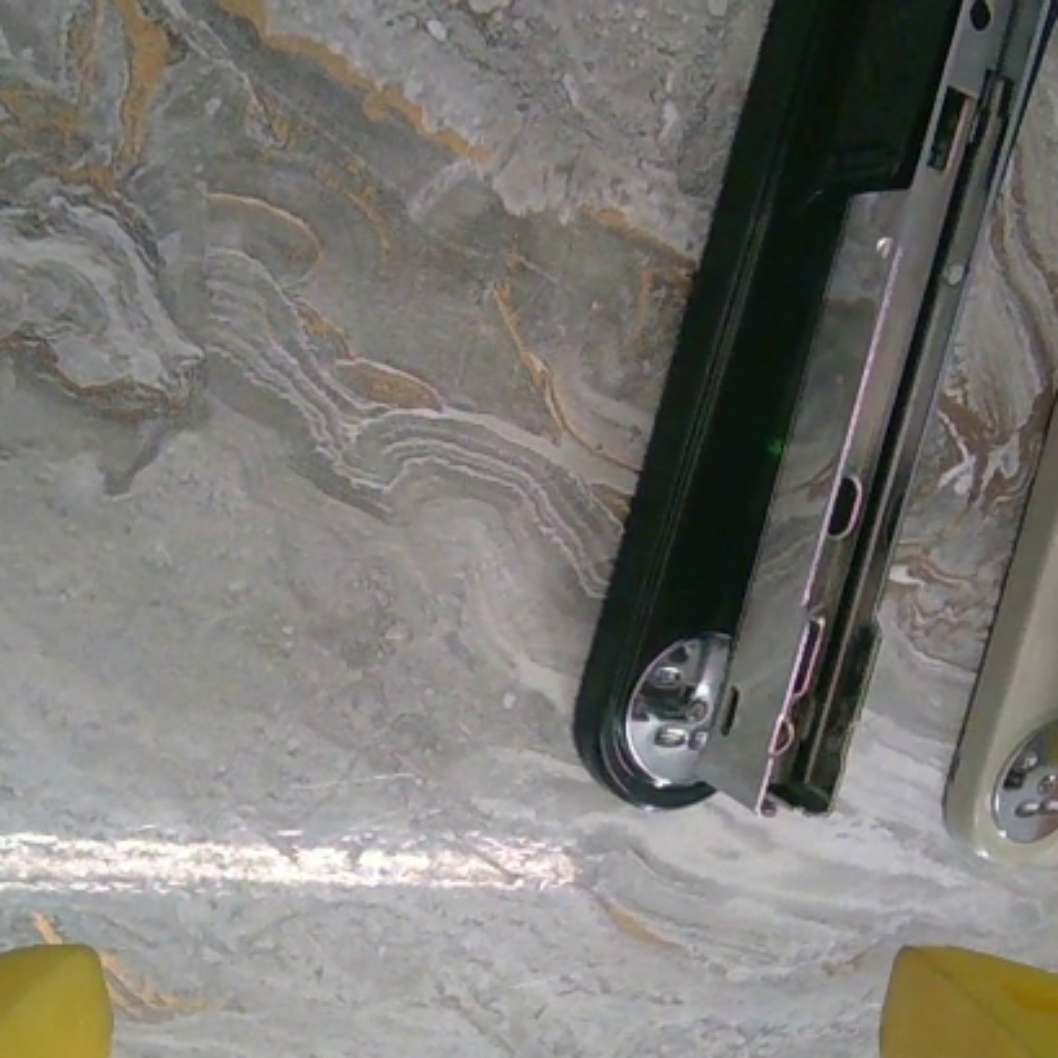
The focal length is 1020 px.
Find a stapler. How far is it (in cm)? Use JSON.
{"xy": [735, 635], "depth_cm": 16.6}
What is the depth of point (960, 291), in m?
0.148
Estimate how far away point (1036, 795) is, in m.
0.219
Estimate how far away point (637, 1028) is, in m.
0.211
